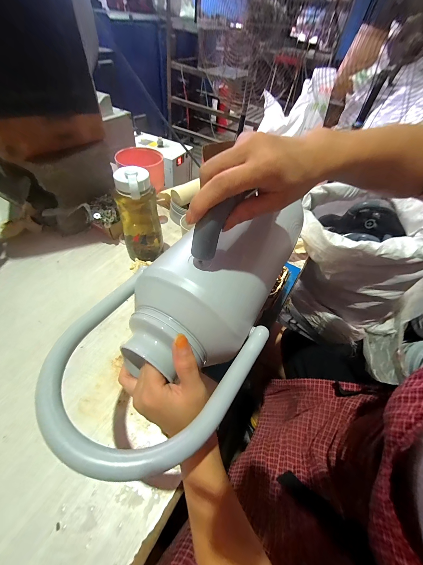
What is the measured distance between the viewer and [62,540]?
26.9cm

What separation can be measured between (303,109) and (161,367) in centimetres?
226.2

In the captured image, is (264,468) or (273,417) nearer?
(264,468)

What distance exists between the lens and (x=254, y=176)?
0.182 metres

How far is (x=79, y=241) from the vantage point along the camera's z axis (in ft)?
2.037

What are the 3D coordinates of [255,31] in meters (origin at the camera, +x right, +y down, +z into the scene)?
(0.236, -1.345, 1.197)

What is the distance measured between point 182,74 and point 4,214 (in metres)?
2.315

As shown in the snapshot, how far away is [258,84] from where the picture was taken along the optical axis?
55.70 inches

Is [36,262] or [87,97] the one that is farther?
[36,262]

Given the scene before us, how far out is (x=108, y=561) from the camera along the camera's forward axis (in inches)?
10.37

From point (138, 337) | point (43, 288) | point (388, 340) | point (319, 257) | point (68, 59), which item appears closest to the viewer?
point (138, 337)

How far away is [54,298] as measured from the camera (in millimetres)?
491

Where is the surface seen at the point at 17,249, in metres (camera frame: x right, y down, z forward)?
(-0.497, -0.085, 0.573)

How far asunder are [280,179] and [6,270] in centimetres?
63.7

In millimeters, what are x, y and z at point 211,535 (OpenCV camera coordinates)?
(0, 225, 199)

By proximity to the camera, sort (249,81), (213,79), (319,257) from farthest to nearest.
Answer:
(213,79)
(249,81)
(319,257)

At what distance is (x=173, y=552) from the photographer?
286mm

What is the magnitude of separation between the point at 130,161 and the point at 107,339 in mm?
582

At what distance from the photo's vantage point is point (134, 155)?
72.4cm

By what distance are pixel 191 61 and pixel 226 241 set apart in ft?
8.980

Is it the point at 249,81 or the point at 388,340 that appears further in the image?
the point at 249,81

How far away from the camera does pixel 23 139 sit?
1.496 ft

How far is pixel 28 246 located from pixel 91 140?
0.314 metres
